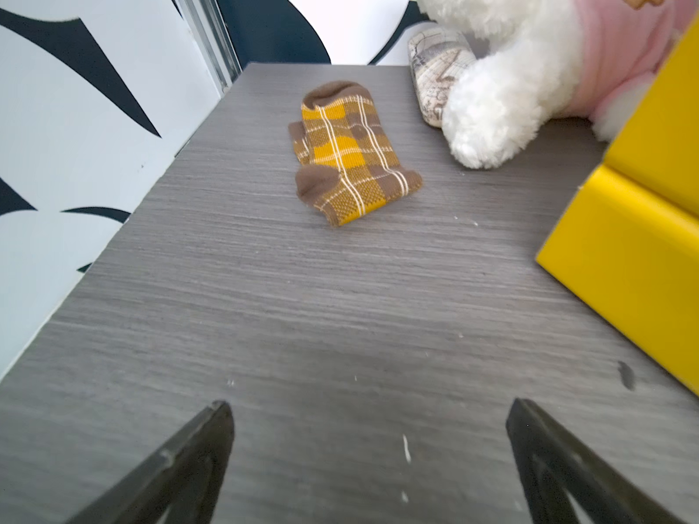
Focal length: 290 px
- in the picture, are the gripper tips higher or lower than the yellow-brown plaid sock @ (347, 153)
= lower
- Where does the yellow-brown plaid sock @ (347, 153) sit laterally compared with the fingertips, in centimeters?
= left by 1.4
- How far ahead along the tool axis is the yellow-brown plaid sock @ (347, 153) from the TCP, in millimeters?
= 189
